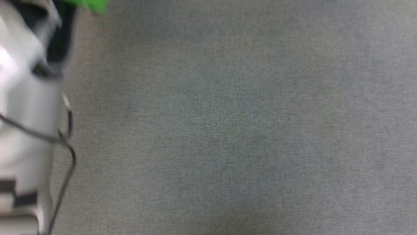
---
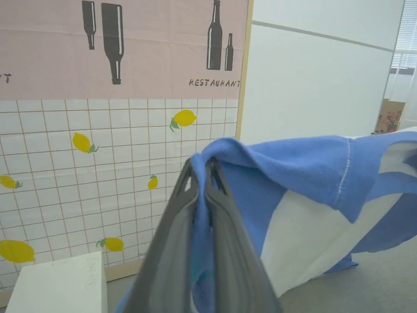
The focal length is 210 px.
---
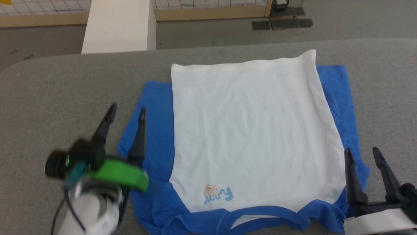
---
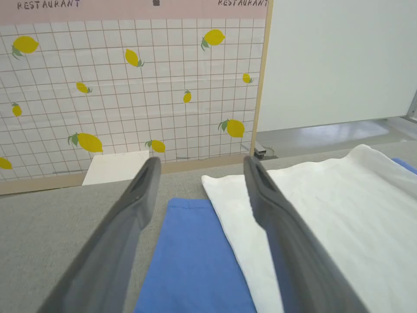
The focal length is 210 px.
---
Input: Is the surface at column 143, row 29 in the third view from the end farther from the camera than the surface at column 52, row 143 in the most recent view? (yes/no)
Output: No.
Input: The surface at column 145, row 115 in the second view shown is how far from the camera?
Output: 58.2 centimeters.
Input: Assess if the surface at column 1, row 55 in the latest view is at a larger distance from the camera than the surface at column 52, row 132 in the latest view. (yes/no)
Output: No.
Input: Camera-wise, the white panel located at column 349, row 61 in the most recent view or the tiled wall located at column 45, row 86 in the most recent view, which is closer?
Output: The tiled wall.
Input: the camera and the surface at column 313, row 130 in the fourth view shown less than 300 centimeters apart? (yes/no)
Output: Yes.
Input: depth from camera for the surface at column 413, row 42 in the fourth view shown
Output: 113.6 centimeters.
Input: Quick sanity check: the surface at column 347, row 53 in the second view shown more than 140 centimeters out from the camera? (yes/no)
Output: No.
